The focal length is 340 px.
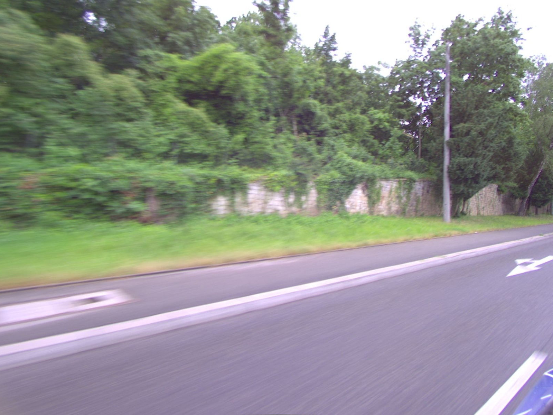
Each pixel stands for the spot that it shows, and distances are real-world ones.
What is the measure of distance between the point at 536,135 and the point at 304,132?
37725mm

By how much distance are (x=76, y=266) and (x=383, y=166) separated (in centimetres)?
1804

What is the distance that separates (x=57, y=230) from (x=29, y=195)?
4.02 feet

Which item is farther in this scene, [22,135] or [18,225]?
[22,135]

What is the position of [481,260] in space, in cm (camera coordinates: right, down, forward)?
(567, 141, 943)

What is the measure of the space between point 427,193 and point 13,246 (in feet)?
78.4

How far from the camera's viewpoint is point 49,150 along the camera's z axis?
1006 centimetres

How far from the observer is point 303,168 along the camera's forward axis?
53.0ft

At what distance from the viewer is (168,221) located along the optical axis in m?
11.1

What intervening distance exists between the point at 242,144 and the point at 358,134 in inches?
401

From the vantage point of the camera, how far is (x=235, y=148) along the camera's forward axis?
15.5 m

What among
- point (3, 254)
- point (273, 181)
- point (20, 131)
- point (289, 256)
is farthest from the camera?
point (273, 181)

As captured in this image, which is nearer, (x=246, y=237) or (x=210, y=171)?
(x=246, y=237)

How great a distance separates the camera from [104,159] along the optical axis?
1172 centimetres

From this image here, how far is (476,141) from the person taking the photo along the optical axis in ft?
67.6

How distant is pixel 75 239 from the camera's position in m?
8.62

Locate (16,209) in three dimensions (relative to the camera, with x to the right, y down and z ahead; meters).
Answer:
(-6.85, 0.04, 9.10)

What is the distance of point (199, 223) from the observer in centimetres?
1131

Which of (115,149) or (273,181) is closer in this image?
(115,149)

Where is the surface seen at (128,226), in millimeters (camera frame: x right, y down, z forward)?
(-4424, 540, 10289)

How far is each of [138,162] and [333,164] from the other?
10.5 metres

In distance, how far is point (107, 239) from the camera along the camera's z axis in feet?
27.2

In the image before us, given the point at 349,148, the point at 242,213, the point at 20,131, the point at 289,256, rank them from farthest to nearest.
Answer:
1. the point at 349,148
2. the point at 242,213
3. the point at 20,131
4. the point at 289,256
